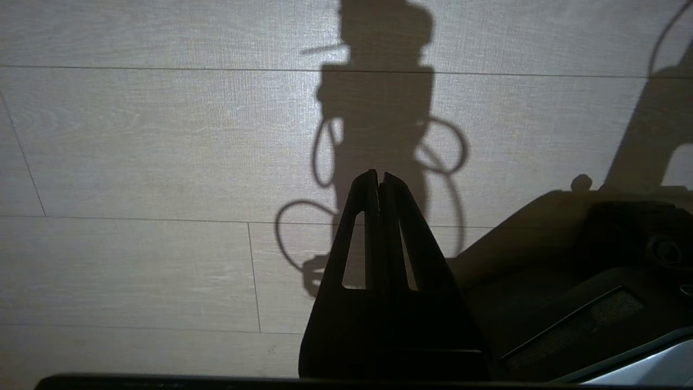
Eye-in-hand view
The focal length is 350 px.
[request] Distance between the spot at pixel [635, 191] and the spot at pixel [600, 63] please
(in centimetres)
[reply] approx 17.8cm
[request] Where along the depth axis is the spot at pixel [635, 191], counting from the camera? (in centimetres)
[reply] Roughly 45.3cm.
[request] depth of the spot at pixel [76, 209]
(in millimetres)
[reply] The depth is 482mm.
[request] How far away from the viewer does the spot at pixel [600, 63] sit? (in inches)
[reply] Around 15.5in.
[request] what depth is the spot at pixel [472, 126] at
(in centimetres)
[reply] It's 42.4cm away.
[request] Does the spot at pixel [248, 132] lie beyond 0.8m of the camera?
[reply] No
